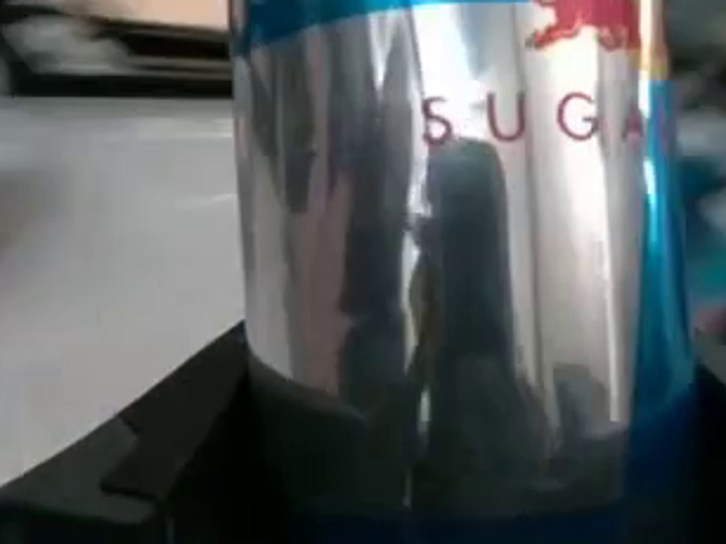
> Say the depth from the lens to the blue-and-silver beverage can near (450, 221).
73 millimetres
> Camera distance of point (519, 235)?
73 millimetres
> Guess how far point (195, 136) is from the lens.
538 millimetres
